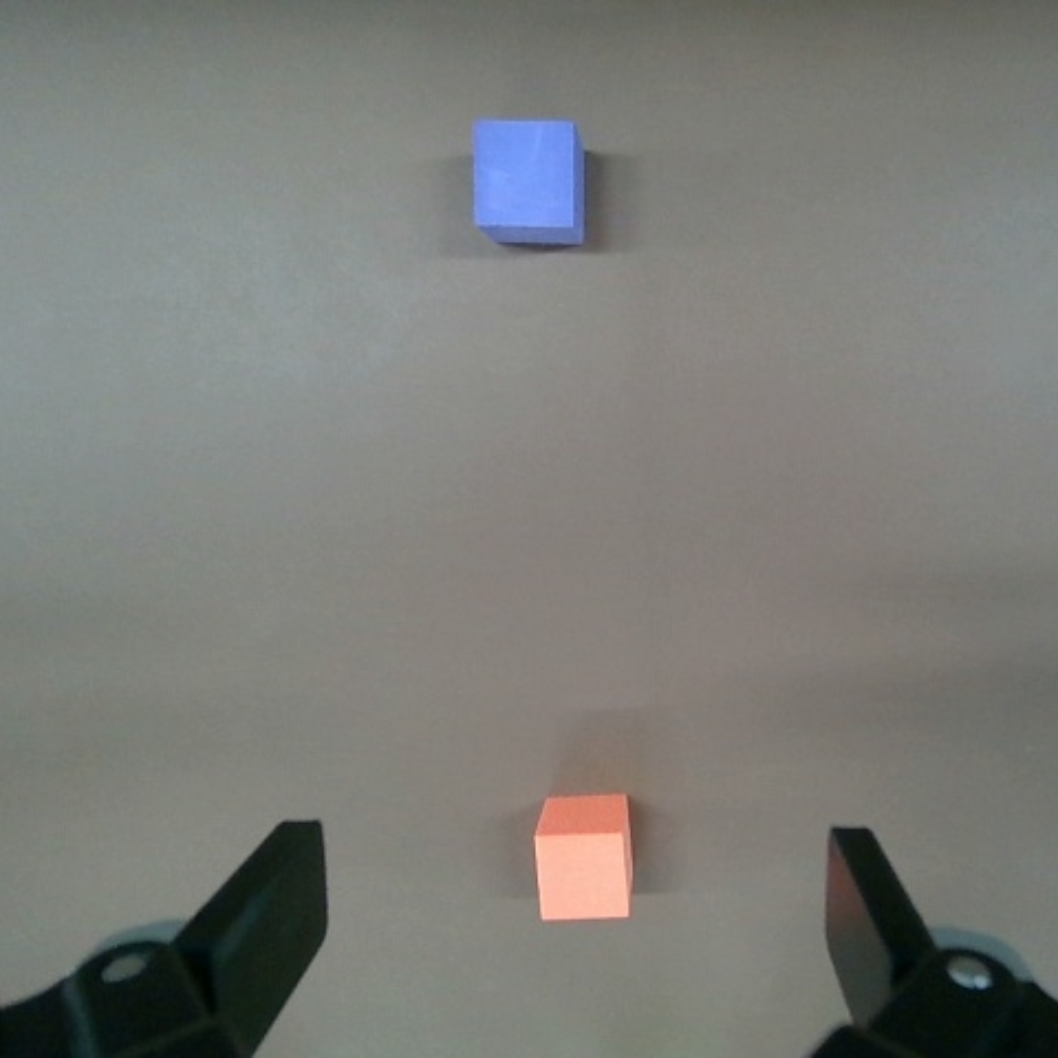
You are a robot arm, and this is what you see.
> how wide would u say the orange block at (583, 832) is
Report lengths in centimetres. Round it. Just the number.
6
